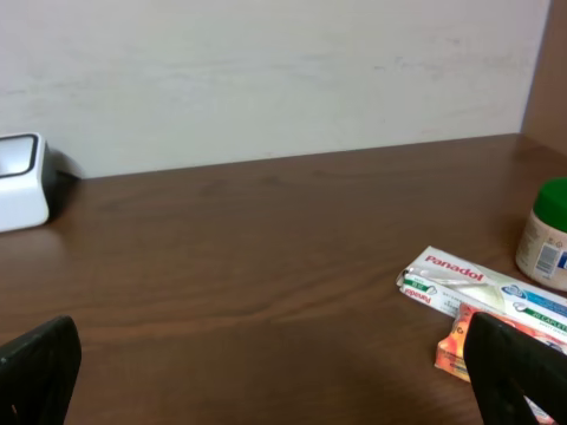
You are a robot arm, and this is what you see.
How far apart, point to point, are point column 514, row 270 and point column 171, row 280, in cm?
About 32.8 cm.
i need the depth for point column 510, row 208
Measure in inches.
About 18.2 in.
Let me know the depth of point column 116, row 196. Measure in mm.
About 517 mm.
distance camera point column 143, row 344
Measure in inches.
About 12.0 in.
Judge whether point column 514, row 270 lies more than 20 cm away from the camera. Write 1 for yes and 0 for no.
1
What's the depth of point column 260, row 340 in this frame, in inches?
About 12.0 in.
